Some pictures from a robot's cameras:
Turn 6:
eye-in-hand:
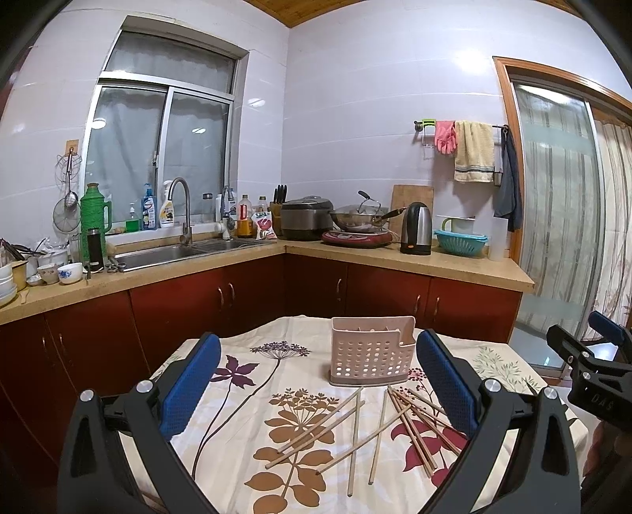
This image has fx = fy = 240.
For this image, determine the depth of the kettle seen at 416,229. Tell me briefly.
97.7 centimeters from the camera.
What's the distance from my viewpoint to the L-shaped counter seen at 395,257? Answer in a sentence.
Its depth is about 94.4 centimeters.
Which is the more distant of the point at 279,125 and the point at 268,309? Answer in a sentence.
The point at 279,125 is further away.
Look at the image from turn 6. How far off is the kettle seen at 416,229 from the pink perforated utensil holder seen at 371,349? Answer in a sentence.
The distance is about 68.8 centimeters.
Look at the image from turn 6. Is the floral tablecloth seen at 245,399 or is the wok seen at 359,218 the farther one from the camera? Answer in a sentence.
That's the wok.
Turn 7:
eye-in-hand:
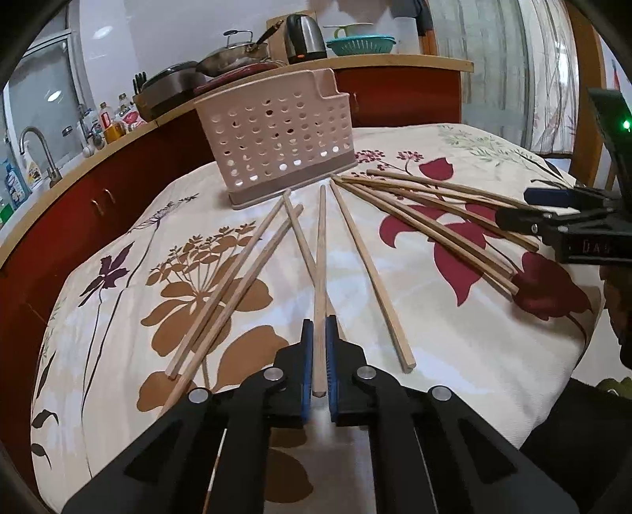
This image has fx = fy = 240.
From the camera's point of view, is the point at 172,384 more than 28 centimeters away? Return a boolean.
false
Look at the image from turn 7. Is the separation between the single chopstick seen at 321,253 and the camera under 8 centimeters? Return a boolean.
false
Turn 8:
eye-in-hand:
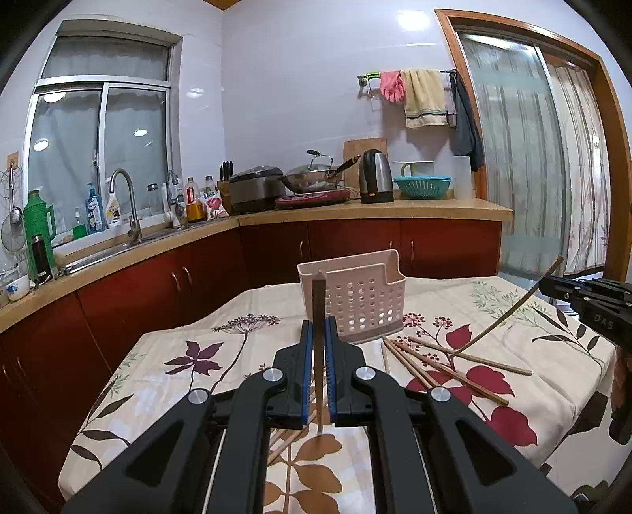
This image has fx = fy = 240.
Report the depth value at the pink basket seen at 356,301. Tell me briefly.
39.4 centimeters, roughly.
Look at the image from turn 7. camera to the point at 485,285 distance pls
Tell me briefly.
Around 14.8 centimeters.
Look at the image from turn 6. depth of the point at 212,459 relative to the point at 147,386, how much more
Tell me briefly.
Estimated 20.9 centimeters.
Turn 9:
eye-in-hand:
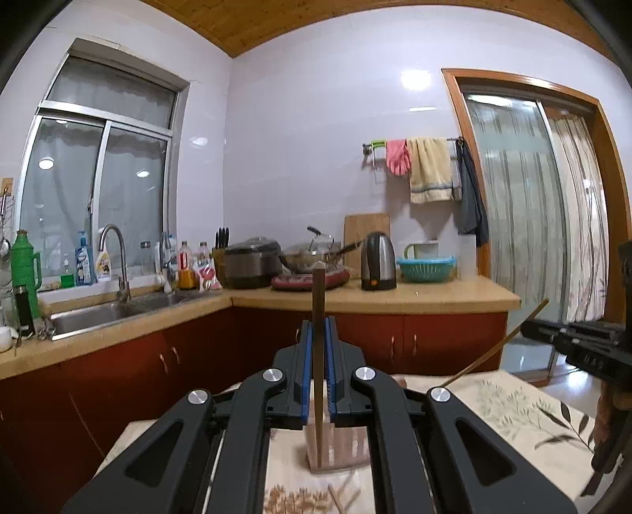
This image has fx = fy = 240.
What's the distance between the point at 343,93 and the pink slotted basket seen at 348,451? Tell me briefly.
approx 172.7 centimeters
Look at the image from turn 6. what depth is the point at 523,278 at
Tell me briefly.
Roughly 64.7 centimeters from the viewpoint.
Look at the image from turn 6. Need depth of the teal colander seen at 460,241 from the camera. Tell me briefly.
Depth: 97.9 centimeters.
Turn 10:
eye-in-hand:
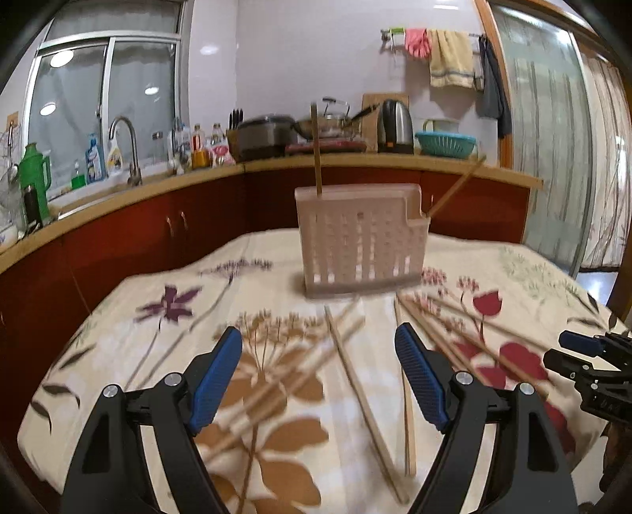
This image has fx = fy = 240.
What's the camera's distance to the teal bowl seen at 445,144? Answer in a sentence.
The teal bowl seen at 445,144 sits about 79.6 centimeters away.
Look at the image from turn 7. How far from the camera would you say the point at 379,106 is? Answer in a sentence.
The depth is 59.2 centimeters.
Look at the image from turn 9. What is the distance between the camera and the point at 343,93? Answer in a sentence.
The point at 343,93 sits about 128.1 centimeters away.
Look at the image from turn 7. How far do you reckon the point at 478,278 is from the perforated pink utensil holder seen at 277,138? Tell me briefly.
Around 24.8 centimeters, point to point.
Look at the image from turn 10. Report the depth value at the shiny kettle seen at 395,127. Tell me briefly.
74.9 centimeters, roughly.
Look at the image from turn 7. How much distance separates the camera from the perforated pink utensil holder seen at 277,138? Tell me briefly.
Approximately 24.8 centimeters.
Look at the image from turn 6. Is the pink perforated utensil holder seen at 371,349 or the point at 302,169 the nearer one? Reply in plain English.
The pink perforated utensil holder seen at 371,349, by the look of it.
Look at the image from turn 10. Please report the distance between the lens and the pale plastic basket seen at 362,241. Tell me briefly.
Estimated at 30.5 centimeters.
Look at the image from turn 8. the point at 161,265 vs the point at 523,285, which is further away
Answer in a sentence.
The point at 523,285 is deeper.
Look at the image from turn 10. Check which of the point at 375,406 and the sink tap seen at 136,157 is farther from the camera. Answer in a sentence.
I'd go with the sink tap seen at 136,157.
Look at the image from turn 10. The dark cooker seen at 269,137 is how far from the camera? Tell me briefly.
Somewhere near 100.6 centimeters.
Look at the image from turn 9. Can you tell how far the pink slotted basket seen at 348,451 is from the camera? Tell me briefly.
Somewhere near 30.2 centimeters.
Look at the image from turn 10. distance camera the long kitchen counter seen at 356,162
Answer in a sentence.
Its depth is about 73.1 centimeters.
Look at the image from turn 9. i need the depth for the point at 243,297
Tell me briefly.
Somewhere near 100.4 centimeters.
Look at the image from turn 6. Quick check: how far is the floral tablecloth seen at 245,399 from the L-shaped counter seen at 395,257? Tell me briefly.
Roughly 75.8 centimeters in a straight line.
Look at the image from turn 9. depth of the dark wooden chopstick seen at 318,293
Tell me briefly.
11.3 centimeters or so.
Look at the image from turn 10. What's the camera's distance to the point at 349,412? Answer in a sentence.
I'd estimate 18.2 centimeters.
